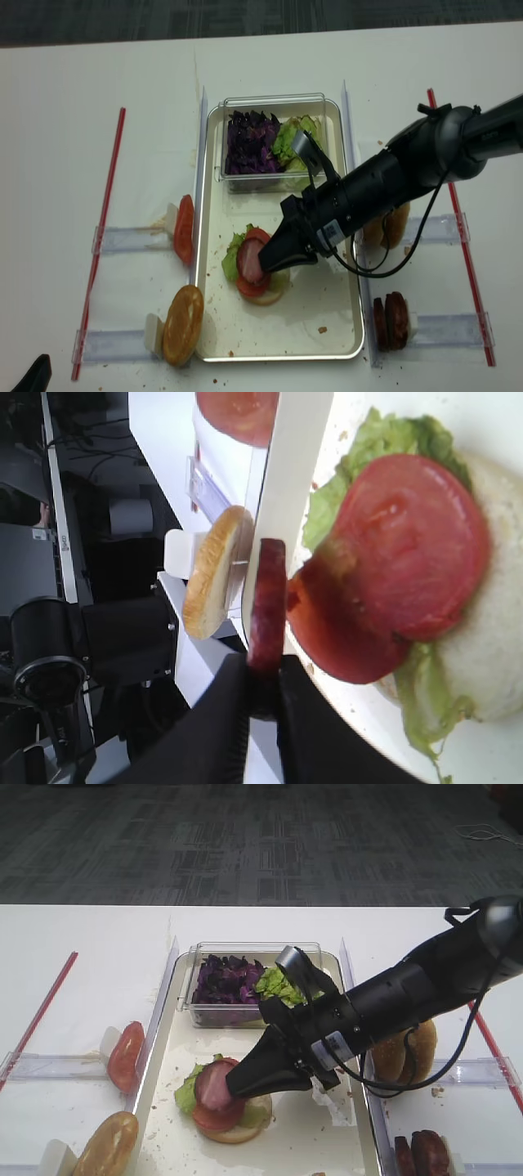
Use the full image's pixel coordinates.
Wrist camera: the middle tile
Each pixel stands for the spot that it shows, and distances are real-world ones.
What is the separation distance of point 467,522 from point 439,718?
0.059 metres

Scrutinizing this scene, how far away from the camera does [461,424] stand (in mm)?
130

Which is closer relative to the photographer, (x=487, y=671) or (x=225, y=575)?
(x=487, y=671)

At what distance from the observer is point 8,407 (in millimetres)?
1475

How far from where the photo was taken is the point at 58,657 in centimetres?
37.3

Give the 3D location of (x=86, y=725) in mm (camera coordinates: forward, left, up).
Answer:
(509, 225, -190)

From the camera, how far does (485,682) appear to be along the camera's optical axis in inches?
4.68

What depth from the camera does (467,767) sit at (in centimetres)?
14.4

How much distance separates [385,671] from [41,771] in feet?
1.859

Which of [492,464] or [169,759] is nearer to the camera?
[169,759]

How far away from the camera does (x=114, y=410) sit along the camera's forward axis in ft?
8.146

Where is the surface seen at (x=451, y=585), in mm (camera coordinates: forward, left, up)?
(112, -52, -3)

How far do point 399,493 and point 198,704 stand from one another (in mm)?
82

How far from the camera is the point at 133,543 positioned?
174.7 centimetres

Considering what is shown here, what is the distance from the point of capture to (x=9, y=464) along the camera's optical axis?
123.0cm

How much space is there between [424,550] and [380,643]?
0.035 m

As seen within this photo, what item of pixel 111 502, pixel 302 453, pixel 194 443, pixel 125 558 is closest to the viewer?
pixel 302 453
